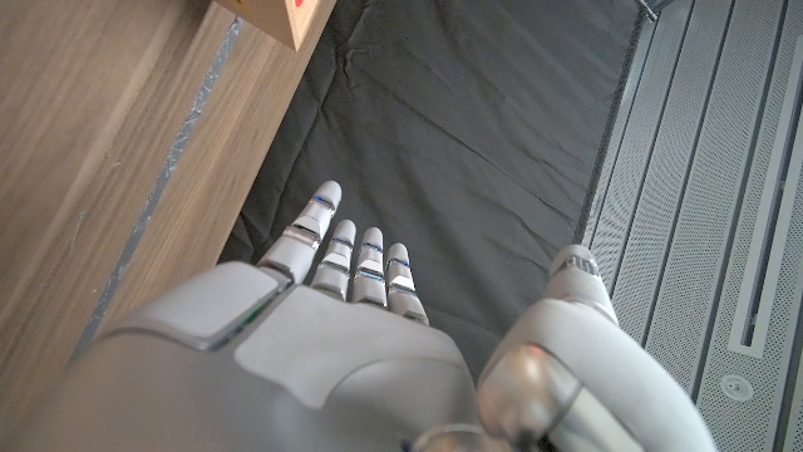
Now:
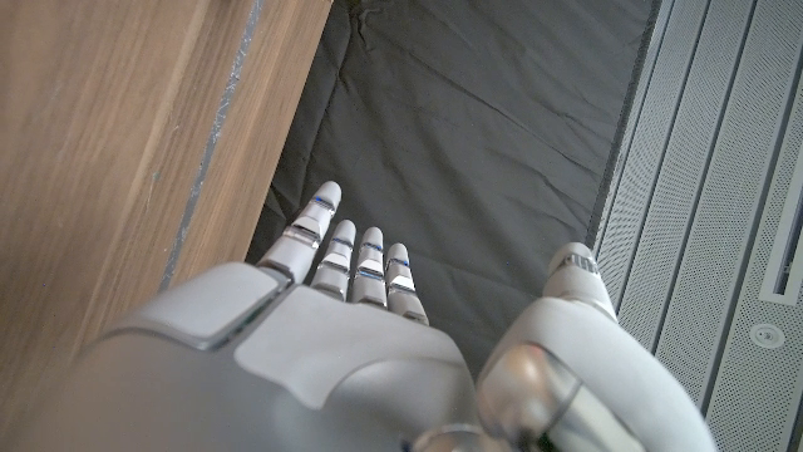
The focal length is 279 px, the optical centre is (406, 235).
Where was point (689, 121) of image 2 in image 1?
[660, 171]
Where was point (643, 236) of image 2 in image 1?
[619, 278]
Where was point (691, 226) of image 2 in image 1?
[665, 269]
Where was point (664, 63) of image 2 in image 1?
[637, 116]
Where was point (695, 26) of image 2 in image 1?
[664, 87]
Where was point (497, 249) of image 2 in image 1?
[473, 289]
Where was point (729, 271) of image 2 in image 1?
[699, 319]
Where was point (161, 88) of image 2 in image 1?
[96, 126]
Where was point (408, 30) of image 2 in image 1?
[392, 72]
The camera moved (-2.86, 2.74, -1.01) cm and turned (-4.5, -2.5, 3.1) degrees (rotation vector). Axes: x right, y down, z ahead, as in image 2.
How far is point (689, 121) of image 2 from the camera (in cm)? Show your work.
Match in image 1: (660, 171)
Lens distortion: small
Without the rotation = (660, 171) rotated by (4.5, 2.5, -3.1) degrees = (685, 129)
Parallax in y = 129 − 121 = 8 px, too small to triangulate
Depth by eye ≈ 136.2 cm
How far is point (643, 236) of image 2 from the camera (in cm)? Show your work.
Match in image 1: (619, 278)
Lens distortion: small
Without the rotation = (619, 278) rotated by (4.5, 2.5, -3.1) degrees = (639, 245)
Parallax in y = 245 − 236 = 9 px, too small to triangulate
Depth by eye ≈ 140.5 cm
